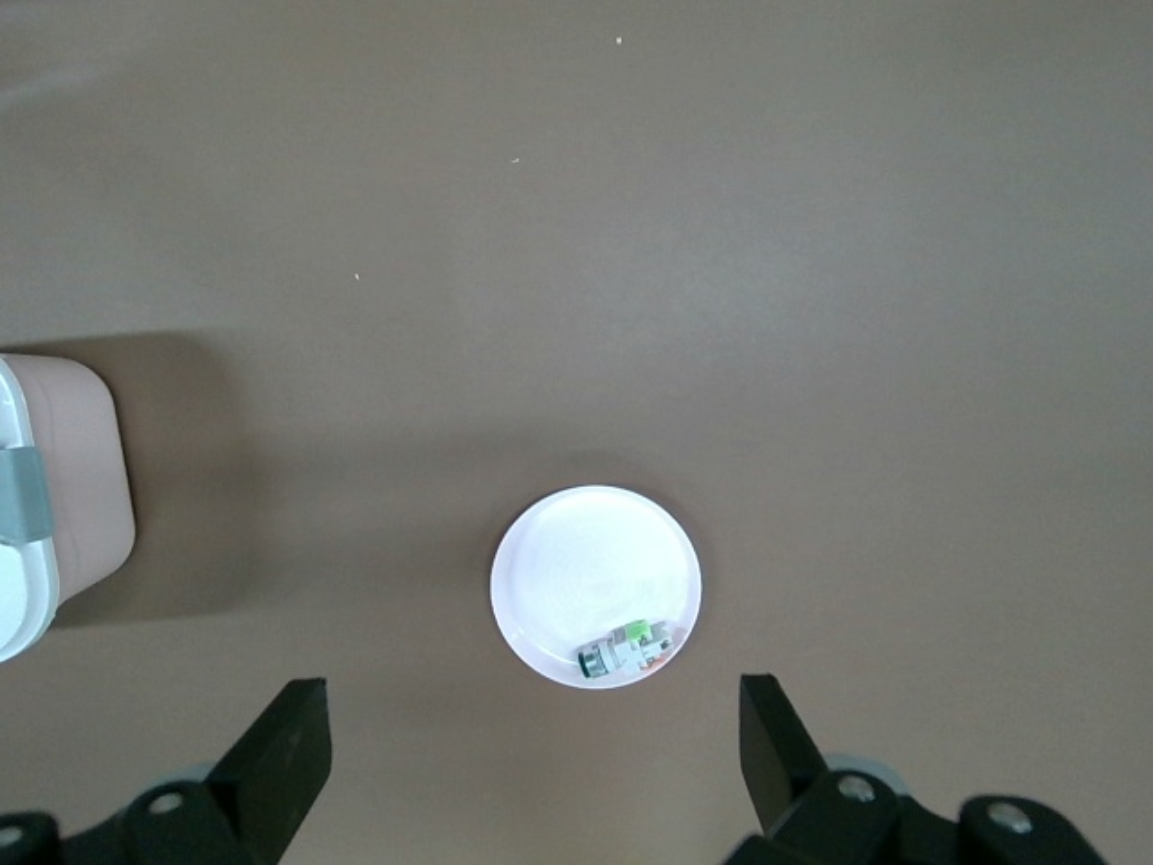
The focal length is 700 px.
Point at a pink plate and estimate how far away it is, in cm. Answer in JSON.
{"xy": [566, 579], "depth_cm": 62.1}
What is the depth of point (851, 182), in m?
0.580
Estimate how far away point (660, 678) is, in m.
0.635
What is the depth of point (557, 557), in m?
0.619
